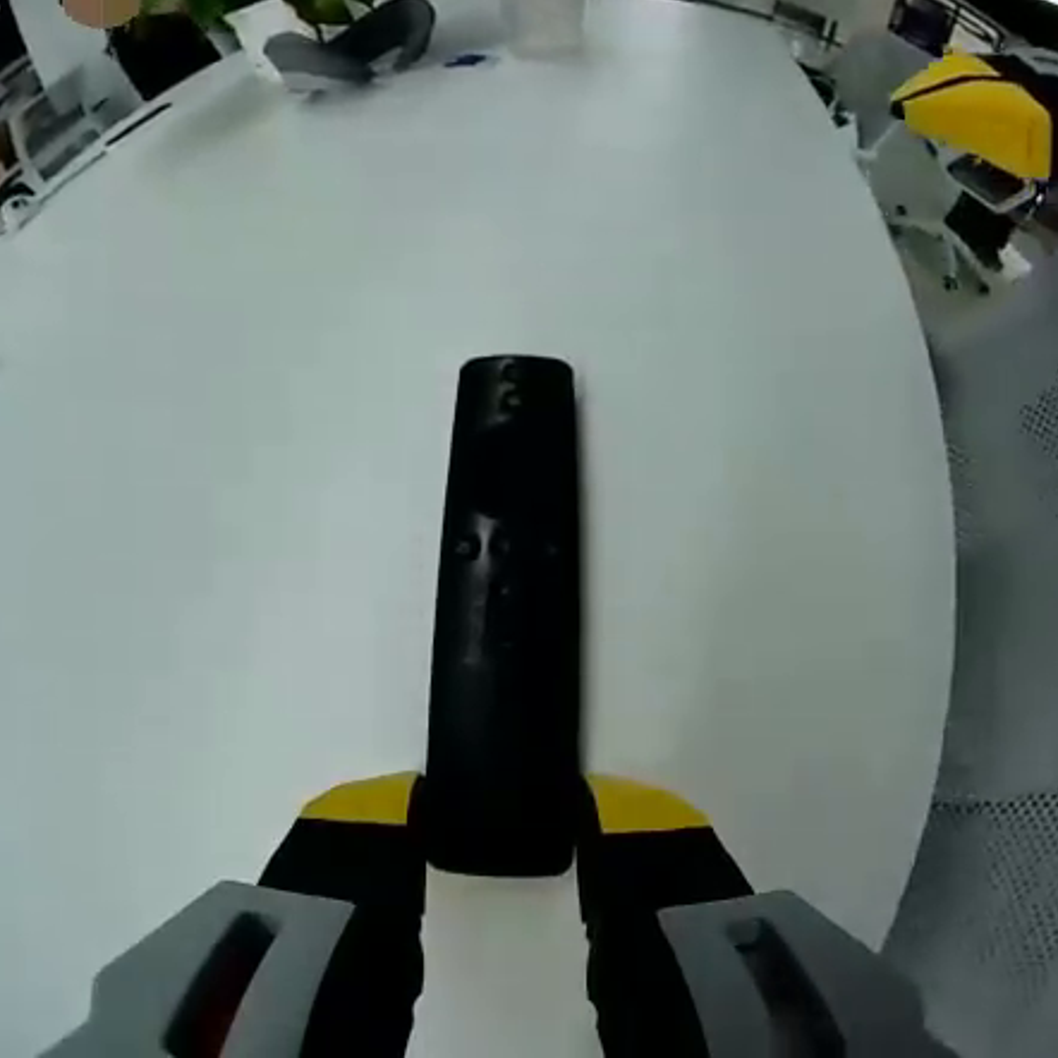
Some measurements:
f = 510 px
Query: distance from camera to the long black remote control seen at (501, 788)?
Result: 10.4 cm
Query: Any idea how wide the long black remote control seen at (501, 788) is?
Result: 3.6 cm
